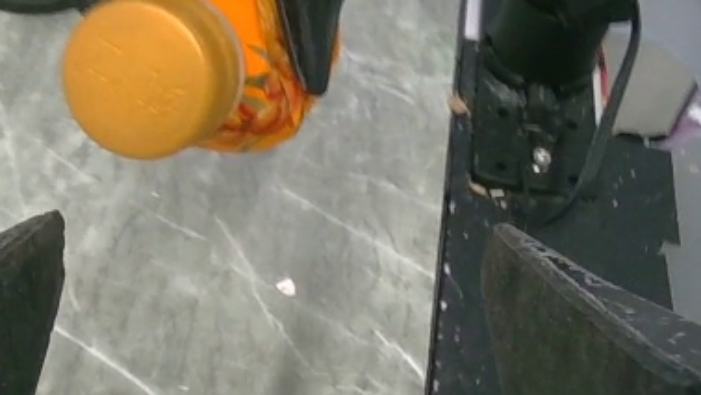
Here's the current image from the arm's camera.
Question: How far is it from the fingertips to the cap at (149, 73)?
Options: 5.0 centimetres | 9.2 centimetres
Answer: 5.0 centimetres

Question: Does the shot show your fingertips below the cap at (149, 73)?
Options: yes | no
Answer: yes

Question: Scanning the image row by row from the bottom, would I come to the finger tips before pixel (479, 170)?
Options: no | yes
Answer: yes

